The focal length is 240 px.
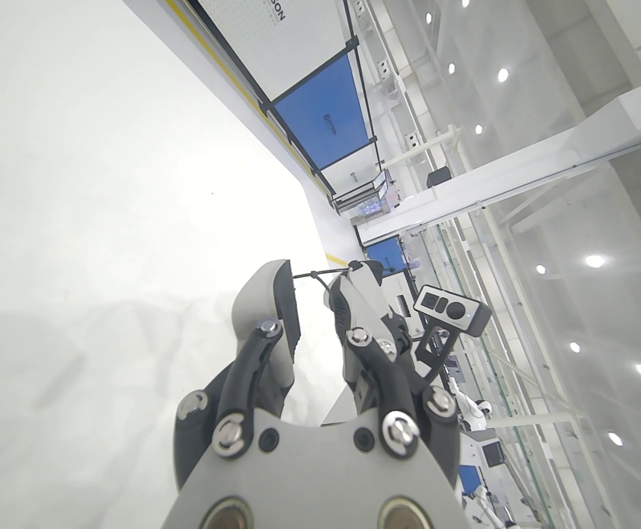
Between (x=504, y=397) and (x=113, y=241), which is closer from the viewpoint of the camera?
(x=113, y=241)

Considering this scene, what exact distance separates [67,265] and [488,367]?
6.385 metres

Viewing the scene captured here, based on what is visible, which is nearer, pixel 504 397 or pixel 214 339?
pixel 214 339

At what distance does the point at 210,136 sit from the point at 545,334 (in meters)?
5.937

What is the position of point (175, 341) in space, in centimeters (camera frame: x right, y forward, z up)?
(-12.3, 19.3, -5.3)

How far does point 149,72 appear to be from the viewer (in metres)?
0.259

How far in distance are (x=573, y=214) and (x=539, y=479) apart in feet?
15.848

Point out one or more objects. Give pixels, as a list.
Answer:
- small knot-like point (314, 275)

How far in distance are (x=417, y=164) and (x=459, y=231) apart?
1.795 meters

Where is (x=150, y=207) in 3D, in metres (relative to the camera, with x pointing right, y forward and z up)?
(-0.158, 0.211, 0.068)

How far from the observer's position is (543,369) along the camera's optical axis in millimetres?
4113

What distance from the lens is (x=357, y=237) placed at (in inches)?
182.56

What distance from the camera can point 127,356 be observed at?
0.159 m

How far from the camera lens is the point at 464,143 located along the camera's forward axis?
4773 mm

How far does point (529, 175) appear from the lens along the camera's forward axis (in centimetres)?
297.8

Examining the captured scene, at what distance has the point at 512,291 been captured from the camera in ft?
14.486

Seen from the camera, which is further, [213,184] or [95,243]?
[213,184]

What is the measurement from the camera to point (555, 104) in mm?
2842
